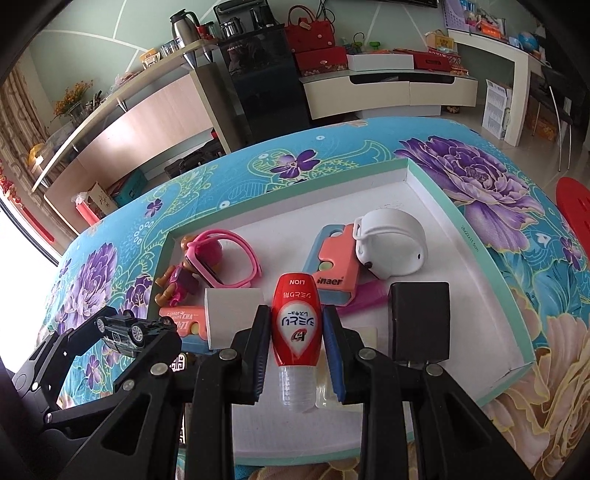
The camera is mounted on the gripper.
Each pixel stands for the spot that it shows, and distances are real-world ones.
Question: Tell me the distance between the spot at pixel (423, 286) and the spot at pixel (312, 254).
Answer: Roughly 85 mm

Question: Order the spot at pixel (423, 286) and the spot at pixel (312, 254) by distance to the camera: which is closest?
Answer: The spot at pixel (423, 286)

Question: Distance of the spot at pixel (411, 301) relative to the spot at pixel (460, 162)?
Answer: Roughly 233 mm

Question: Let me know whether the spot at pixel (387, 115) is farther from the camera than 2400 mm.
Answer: No

